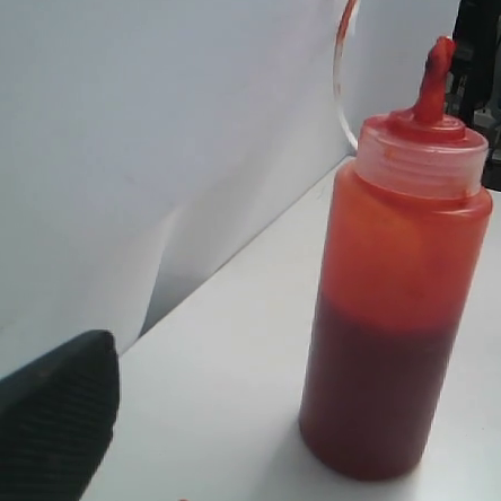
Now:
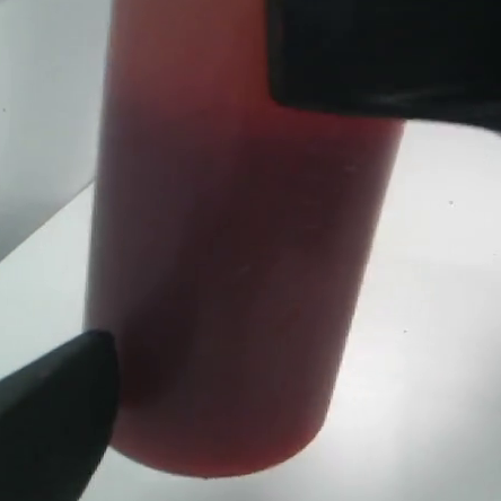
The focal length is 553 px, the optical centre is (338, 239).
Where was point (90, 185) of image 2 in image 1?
[222, 266]
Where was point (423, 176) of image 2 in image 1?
[499, 293]
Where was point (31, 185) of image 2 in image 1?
[185, 263]
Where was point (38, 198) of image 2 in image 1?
[188, 273]
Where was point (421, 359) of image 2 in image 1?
[496, 455]
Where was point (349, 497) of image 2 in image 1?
out of view
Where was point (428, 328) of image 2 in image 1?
out of view
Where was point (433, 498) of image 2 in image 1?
out of view
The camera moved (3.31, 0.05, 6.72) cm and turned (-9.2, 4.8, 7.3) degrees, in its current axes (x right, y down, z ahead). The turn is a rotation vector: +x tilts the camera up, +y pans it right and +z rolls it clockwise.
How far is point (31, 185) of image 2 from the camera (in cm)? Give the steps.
In image 1: (185, 263)
Lens distortion: small
Corrected for the turn = (185, 263) rotated by (9.2, -4.8, -7.3) degrees = (132, 196)
Shift in x = 132 - 31 = 101 px
Pixels from centre = 132 - 338 = -206 px
Depth = (focal length * move right - pixels from centre * move ahead) / shift = (553 * 3.31 - (-206) * 6.72) / 101 = (1830.43 - (-1384.32)) / 101 = 3214.75 / 101 = 31.8 cm
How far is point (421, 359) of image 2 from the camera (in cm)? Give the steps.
In image 1: (496, 455)
Lens distortion: small
Corrected for the turn = (496, 455) rotated by (9.2, -4.8, -7.3) degrees = (460, 338)
Shift in x = 460 - 421 = 39 px
Pixels from centre = 460 - 338 = 122 px
Depth = (focal length * move right - pixels from centre * move ahead) / shift = (553 * 3.31 - 122 * 6.72) / 39 = (1830.43 - 819.84) / 39 = 1010.59 / 39 = 25.9 cm
